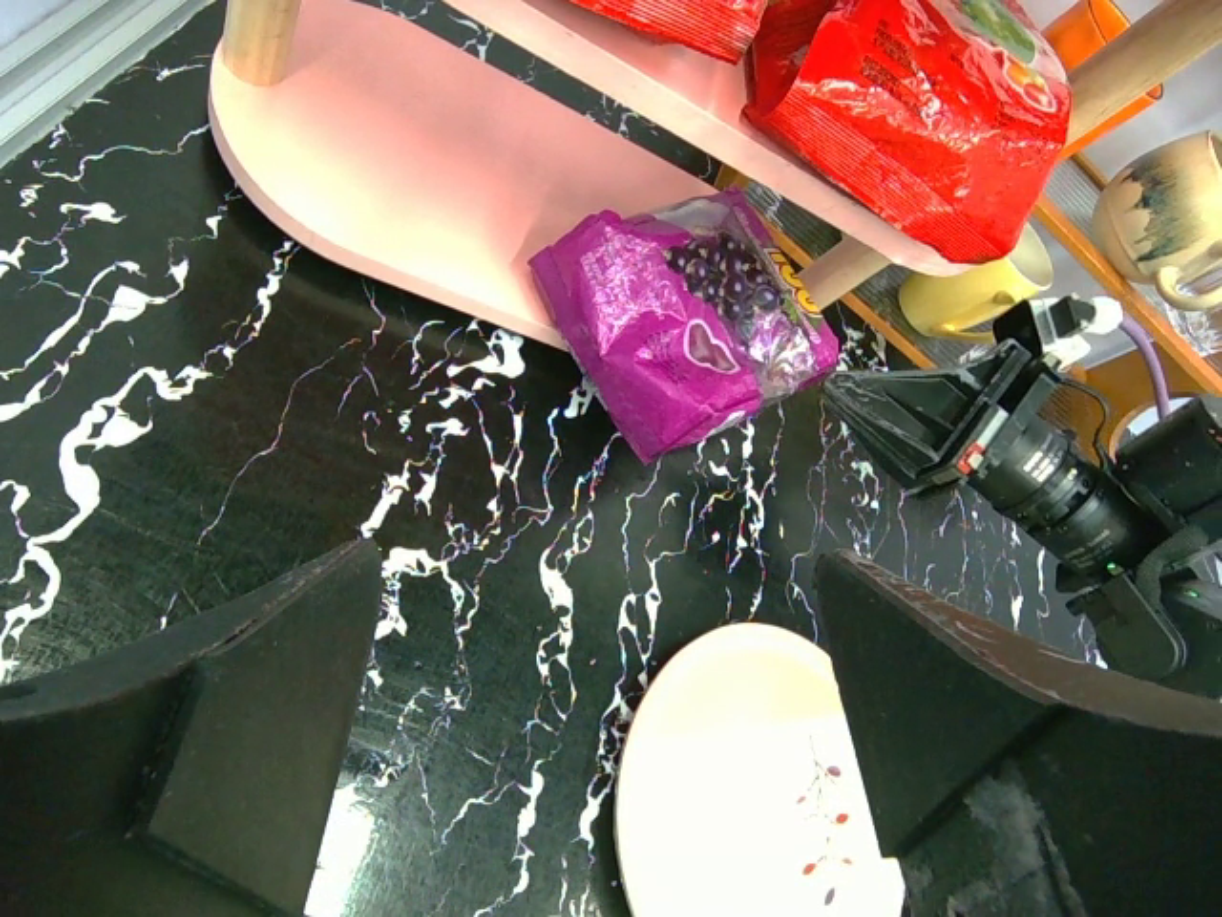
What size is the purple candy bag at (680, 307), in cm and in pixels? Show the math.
Actual span ≈ 12.1 cm
Edges: (627, 220), (748, 418)
Apparent span = √((748 − 627)² + (418 − 220)²) = 232 px
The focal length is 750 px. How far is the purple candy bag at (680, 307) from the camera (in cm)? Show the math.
Distance from the camera = focal length × actual span / apparent span = 750 × 12.1 / 232 = 39.1 cm
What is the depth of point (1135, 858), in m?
0.065
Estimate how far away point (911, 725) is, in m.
0.108
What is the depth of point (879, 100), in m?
0.264
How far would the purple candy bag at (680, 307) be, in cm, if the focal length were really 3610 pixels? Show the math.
Distance from the camera = focal length × actual span / apparent span = 3610 × 12.1 / 232 = 188.3 cm
